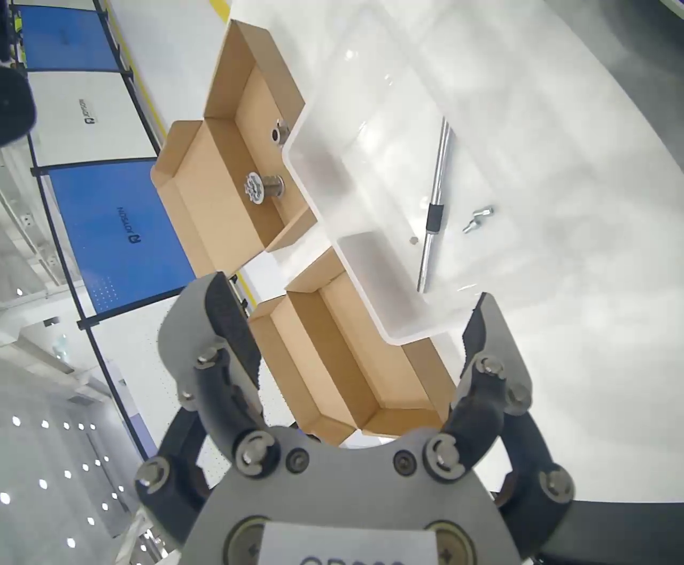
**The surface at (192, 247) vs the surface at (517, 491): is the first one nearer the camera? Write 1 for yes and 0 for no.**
0

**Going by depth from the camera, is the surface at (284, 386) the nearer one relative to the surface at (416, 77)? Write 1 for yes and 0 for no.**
0

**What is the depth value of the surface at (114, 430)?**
Somewhere near 334.9 cm.

